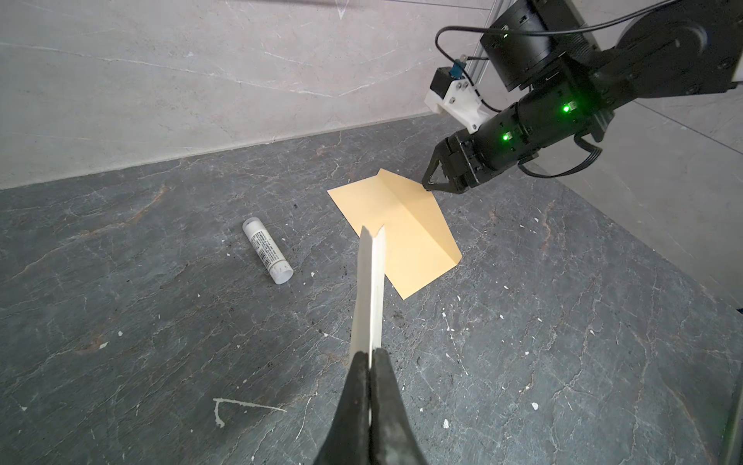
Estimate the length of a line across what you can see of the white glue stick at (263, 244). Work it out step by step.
Real size ≈ 10.1 cm
Opposite edges: (247, 219), (287, 281)
Size in the image = √((287 - 247)² + (281 - 219)²) = 74 px
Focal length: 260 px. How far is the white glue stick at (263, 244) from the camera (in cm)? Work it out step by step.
Distance from the camera = focal length · real size / size in the image = 260 · 10.1 / 74 = 35.5 cm
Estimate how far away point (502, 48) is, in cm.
24.8
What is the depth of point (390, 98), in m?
0.657
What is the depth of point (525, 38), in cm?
23.4
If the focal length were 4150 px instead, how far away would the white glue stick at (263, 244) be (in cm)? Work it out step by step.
Distance from the camera = focal length · real size / size in the image = 4150 · 10.1 / 74 = 566.4 cm
